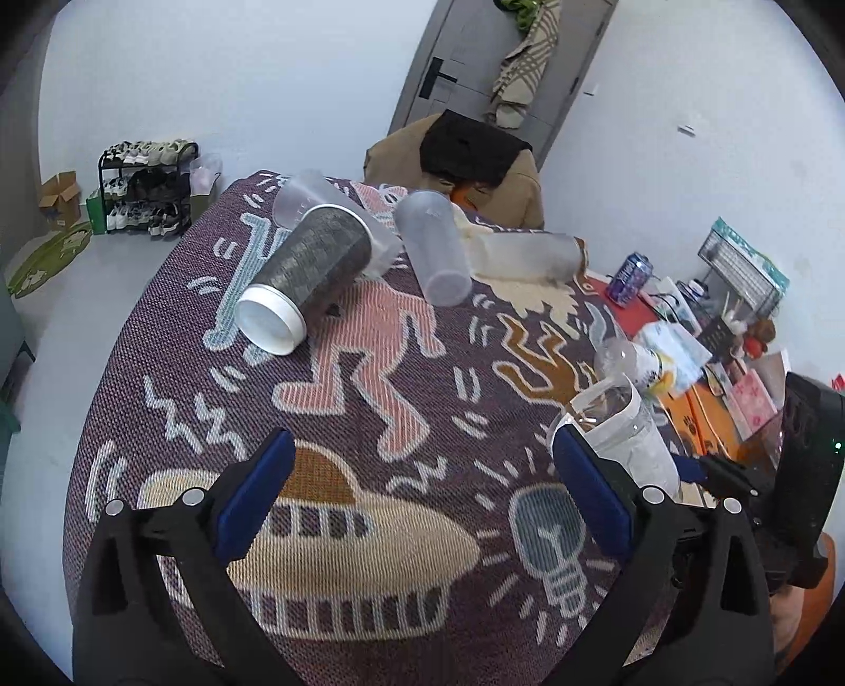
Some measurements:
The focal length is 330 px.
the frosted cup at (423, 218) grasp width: 68 mm
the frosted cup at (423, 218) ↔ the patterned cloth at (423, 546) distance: 353 mm
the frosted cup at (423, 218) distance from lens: 387 mm
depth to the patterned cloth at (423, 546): 188 mm
